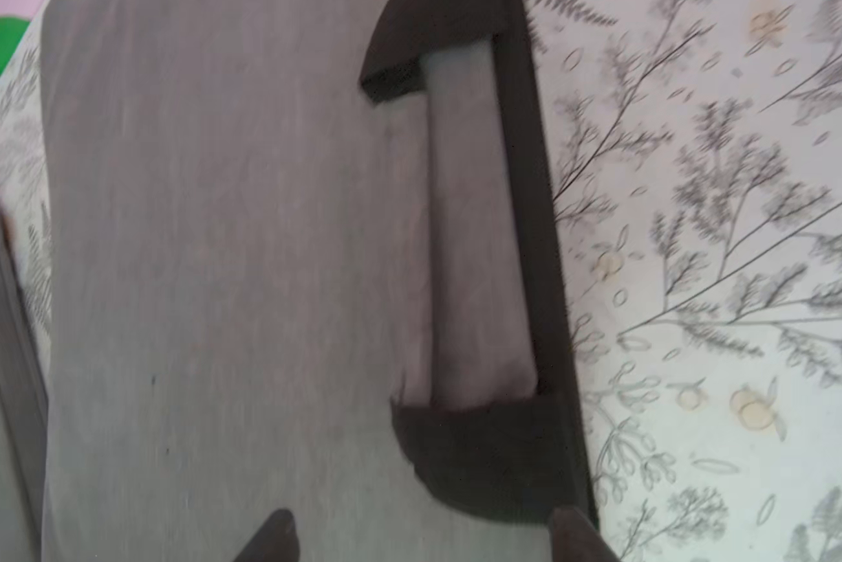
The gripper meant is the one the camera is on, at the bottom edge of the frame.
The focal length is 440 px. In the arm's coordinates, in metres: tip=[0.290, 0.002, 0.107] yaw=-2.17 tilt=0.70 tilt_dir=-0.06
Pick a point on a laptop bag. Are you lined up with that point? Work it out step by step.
Laptop bag: pixel (223, 246)
Spot straight below the gripper: (489, 477)
Gap right in the picture ≈ -0.124 m
Gap up in the picture ≈ 0.082 m
Picture right, in the arm's axes = (cos(yaw), sin(yaw)) = (cos(-2.17), sin(-2.17)) = (-0.564, -0.826)
Picture up, in the arm's axes = (-sin(yaw), cos(yaw)) = (0.826, -0.564)
Move = gap right * picture right + gap up * picture up = -0.124 * (-0.564, -0.826) + 0.082 * (0.826, -0.564) = (0.138, 0.056) m
Goal = tip + move = (0.290, 0.002) + (0.138, 0.056) = (0.428, 0.058) m
Length of the move = sqrt(0.138^2 + 0.056^2) = 0.149 m
Lined up (within 0.02 m)? 0.149 >= 0.02, so no
